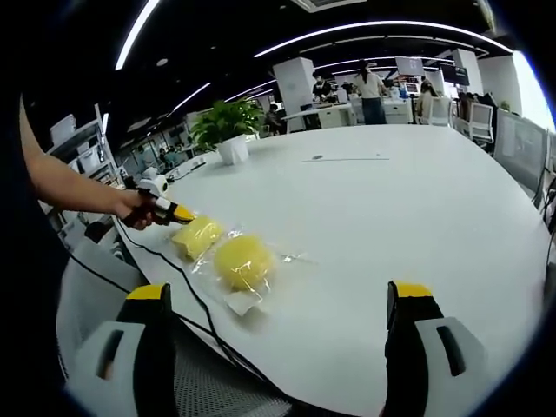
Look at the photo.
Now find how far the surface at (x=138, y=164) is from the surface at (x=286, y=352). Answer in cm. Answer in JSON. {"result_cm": 705.8}
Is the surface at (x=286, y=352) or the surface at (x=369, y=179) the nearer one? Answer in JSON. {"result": "surface at (x=286, y=352)"}
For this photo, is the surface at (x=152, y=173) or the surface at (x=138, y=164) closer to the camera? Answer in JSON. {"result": "surface at (x=152, y=173)"}
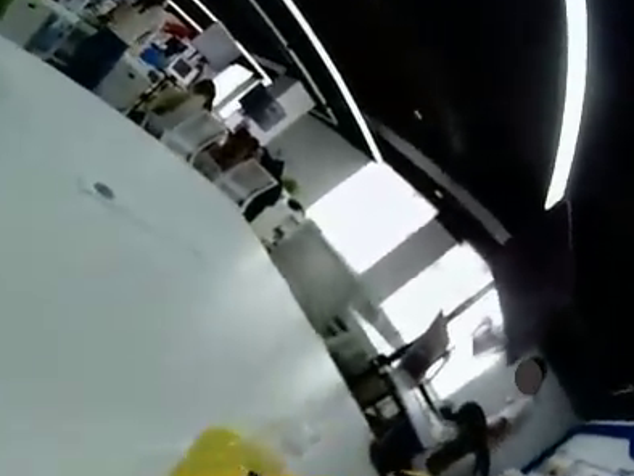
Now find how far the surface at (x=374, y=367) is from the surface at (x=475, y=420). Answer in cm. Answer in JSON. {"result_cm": 95.2}
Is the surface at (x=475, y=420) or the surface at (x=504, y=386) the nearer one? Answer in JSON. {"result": "surface at (x=475, y=420)"}
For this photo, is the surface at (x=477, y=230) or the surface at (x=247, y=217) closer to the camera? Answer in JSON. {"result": "surface at (x=247, y=217)"}
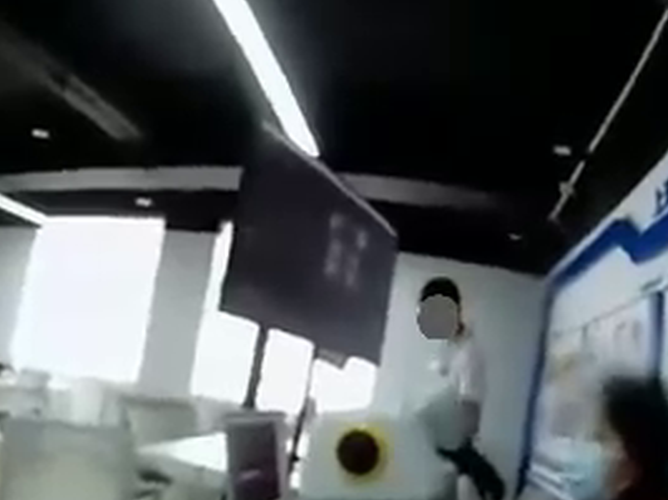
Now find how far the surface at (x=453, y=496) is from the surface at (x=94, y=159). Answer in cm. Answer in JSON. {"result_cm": 454.8}
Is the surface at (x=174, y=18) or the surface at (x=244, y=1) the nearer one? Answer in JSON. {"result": "surface at (x=244, y=1)"}
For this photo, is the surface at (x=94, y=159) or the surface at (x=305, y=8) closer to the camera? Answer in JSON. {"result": "surface at (x=305, y=8)"}
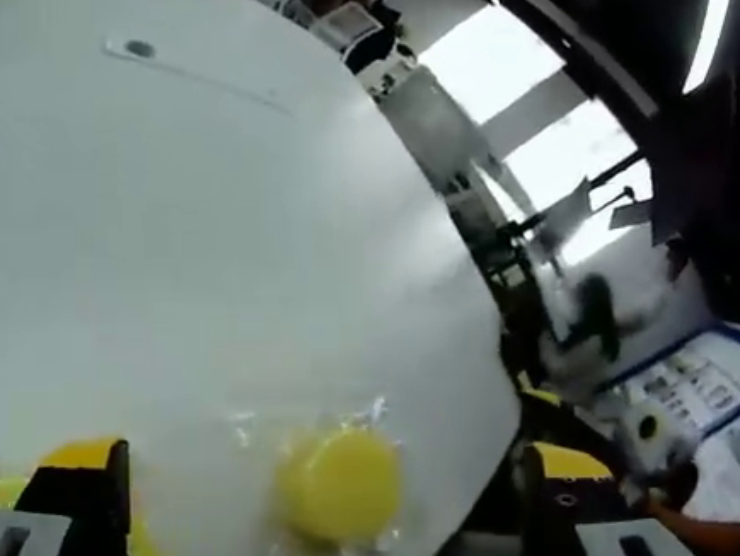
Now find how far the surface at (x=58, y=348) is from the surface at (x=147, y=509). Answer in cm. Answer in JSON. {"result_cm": 9.4}
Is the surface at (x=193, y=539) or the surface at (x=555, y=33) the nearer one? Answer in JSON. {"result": "surface at (x=193, y=539)"}
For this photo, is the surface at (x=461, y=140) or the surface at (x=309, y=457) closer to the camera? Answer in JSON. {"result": "surface at (x=309, y=457)"}
